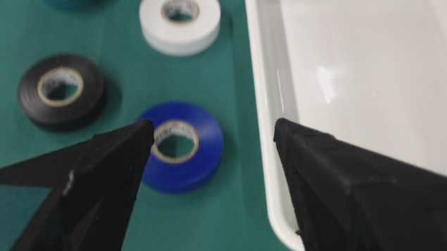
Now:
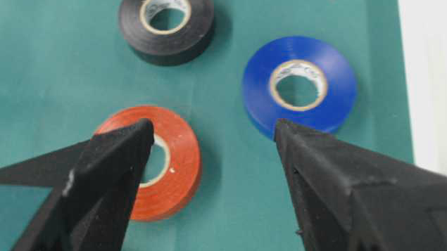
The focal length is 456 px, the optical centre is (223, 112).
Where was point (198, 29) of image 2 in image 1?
[90, 99]
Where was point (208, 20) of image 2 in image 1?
[99, 91]
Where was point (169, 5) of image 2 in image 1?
[64, 81]
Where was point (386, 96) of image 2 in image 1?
[251, 147]
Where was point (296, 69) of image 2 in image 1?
[175, 129]
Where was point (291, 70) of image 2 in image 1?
[171, 130]
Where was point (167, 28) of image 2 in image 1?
[62, 100]
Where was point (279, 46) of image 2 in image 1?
[161, 109]
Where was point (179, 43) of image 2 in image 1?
[73, 112]
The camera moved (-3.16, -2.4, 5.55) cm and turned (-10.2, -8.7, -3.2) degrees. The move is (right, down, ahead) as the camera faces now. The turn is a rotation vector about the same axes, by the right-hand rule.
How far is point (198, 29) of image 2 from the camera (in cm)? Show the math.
In image 1: (90, 99)
Lens distortion: small
With the camera's turn undone = (90, 99) rotated by (10.2, 8.7, 3.2) degrees = (164, 13)
Parallax in x = 164 - 198 = -34 px
Pixels from centre = 164 - 223 = -59 px
Depth = (focal length * move right - pixels from centre * move ahead) / parallax = (456 * (-3.16) - (-59) * 5.55) / (-34) = (-1440.96 - (-327.45)) / (-34) = -1113.51 / (-34) = 32.8 cm
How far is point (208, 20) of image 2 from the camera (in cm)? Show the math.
In image 1: (99, 91)
Lens distortion: small
With the camera's turn undone = (99, 91) rotated by (10.2, 8.7, 3.2) degrees = (173, 5)
Parallax in x = 173 - 208 = -35 px
Pixels from centre = 173 - 223 = -50 px
Depth = (focal length * move right - pixels from centre * move ahead) / parallax = (456 * (-3.16) - (-50) * 5.55) / (-35) = (-1440.96 - (-277.5)) / (-35) = -1163.46 / (-35) = 33.2 cm
